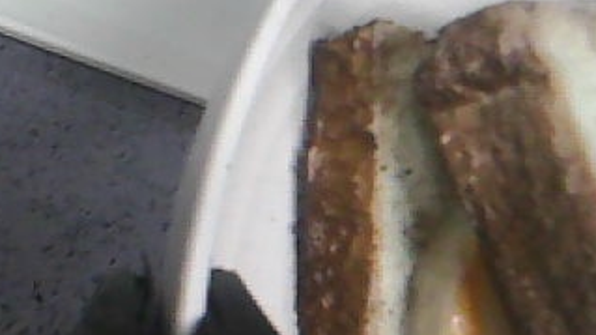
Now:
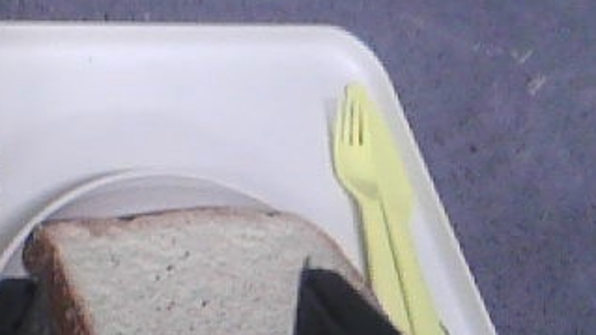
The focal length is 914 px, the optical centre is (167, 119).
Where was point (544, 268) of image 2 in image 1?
out of view
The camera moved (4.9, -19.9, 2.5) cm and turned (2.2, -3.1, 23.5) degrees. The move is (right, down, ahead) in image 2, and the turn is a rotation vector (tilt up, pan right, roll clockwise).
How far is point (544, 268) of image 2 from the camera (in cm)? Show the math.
In image 1: out of view, so can't triangulate
Depth ≈ 51.7 cm
